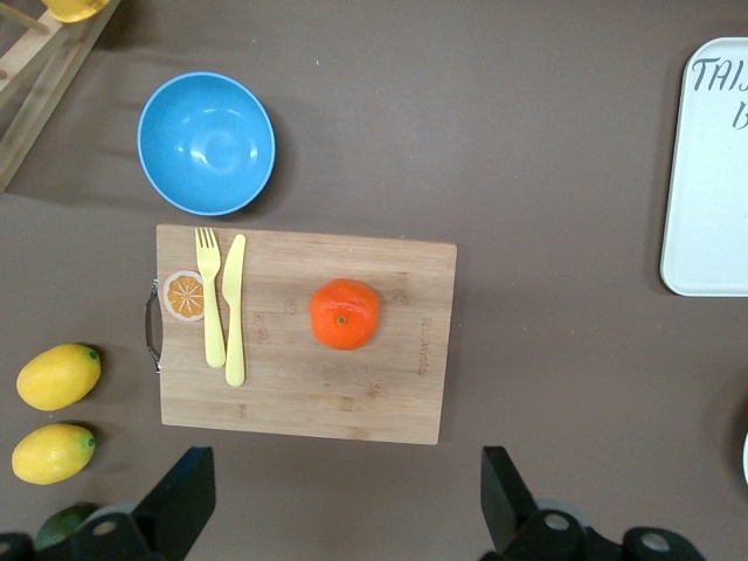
axial distance tip to the orange near (344,309) - 0.282m.
the orange near (344,309) lateral offset - Left 0.023m.
